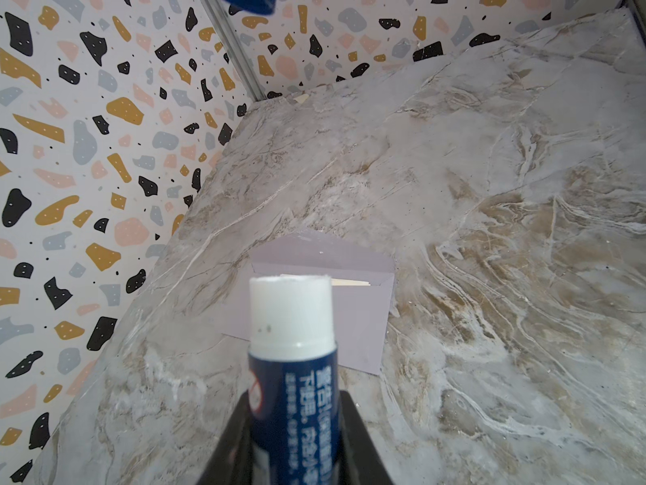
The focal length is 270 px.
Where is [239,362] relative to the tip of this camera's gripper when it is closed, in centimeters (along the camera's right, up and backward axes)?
(-9.8, -8.8, -24.0)

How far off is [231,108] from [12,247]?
531 mm

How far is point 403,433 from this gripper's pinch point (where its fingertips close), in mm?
203

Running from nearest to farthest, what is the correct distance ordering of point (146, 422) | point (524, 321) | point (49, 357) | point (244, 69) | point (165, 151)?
1. point (524, 321)
2. point (146, 422)
3. point (49, 357)
4. point (165, 151)
5. point (244, 69)

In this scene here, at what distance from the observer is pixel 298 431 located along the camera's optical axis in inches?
2.39

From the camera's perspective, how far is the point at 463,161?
39.3 cm

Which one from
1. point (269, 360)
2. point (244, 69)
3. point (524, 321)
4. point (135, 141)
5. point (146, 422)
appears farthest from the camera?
point (244, 69)

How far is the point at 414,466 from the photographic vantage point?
229mm

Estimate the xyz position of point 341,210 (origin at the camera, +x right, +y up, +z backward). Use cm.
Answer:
(2.6, 4.3, -41.7)

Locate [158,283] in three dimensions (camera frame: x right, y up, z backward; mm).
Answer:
(-302, -71, -467)

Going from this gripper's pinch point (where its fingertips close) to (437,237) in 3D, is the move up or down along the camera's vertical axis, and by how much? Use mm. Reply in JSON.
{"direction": "up", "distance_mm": 60}

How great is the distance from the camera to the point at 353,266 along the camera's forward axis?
35.7 centimetres

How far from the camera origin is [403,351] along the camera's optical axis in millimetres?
282

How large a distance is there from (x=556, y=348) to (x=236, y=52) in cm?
81.3

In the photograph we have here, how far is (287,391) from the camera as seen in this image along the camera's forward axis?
0.202 feet

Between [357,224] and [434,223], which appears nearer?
[434,223]

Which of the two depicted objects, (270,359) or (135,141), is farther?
(135,141)

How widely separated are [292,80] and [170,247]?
20.24 inches

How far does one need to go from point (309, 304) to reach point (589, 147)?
0.43 meters

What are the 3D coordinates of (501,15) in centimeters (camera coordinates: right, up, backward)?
(32.3, 38.5, -54.7)

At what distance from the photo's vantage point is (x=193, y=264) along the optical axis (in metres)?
0.46

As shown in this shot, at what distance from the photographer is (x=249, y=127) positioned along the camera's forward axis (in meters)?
0.67

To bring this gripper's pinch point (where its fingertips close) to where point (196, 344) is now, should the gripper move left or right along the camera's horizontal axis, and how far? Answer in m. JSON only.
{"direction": "left", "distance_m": 0.172}

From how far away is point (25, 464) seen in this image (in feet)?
1.15

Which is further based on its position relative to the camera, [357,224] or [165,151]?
[165,151]

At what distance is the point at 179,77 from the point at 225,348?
0.54m

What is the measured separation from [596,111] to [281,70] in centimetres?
62.6
